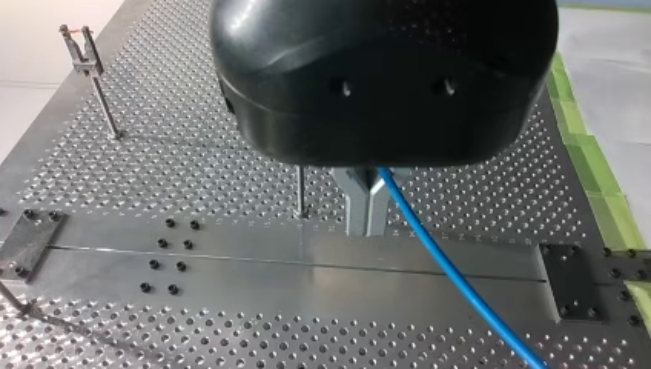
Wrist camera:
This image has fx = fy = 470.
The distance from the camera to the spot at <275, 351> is 46.8 cm.
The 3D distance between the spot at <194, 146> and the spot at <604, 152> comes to 59.4 cm.
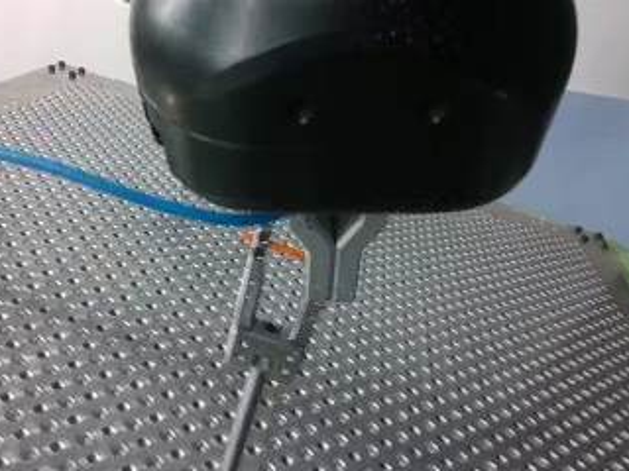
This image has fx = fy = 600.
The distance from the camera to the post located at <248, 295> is 24.0 cm.
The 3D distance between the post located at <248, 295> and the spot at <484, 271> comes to 47.3 cm.
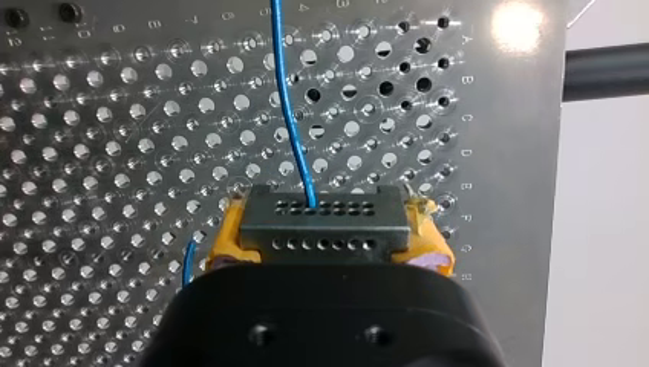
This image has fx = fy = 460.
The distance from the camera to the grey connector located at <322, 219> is 11.8 cm.
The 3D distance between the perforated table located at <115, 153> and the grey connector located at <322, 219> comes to 20.0 cm.
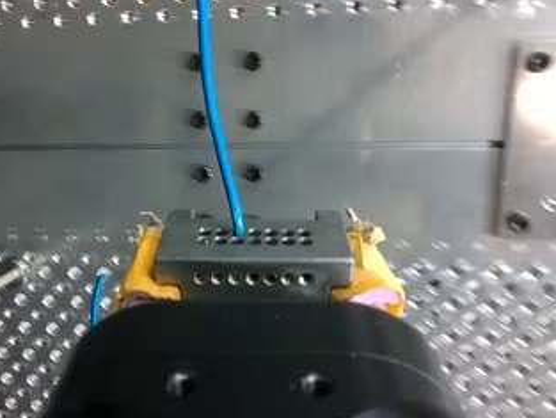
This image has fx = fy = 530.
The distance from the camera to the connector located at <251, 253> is 11.6 cm.
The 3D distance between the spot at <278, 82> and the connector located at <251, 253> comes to 18.9 cm.
